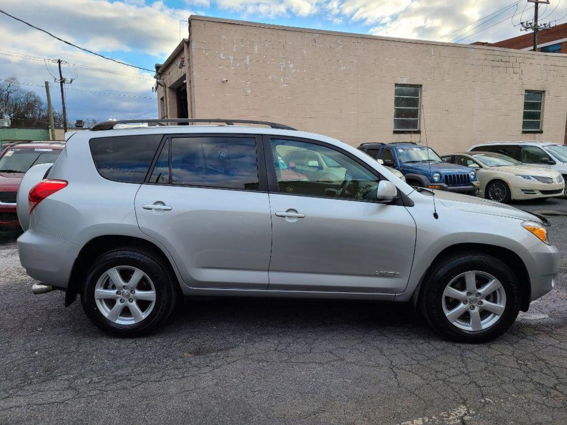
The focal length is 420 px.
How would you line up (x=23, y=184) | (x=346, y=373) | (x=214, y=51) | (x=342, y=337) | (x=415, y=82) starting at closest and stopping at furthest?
(x=346, y=373) < (x=342, y=337) < (x=23, y=184) < (x=214, y=51) < (x=415, y=82)

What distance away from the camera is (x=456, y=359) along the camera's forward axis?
3.30 metres

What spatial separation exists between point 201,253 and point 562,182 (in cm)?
1094

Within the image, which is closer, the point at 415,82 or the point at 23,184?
the point at 23,184

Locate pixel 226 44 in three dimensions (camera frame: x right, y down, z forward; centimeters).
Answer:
(-172, -510, 1288)

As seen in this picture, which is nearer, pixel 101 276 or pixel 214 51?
pixel 101 276

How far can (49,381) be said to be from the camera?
2.97 meters

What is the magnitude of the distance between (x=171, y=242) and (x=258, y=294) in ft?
2.78

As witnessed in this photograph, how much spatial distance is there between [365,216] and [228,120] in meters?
1.58

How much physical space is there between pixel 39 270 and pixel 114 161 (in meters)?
1.10

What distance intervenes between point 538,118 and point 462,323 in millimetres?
17661

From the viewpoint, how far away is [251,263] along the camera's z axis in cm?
352

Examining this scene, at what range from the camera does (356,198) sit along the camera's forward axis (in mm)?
3549

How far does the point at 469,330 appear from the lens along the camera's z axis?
352cm

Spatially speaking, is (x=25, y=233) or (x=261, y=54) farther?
(x=261, y=54)

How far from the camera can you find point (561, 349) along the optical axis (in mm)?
3451

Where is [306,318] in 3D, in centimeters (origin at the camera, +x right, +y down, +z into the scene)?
(23, 102, 408)

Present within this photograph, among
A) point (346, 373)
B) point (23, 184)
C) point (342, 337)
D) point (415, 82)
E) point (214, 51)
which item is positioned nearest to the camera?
point (346, 373)

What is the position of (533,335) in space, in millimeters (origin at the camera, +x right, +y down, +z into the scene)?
(2188, 1079, 3711)

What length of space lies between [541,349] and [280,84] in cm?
1171

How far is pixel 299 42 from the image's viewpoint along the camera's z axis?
13.7 m

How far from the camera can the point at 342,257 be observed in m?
3.50

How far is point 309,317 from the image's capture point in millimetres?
4102
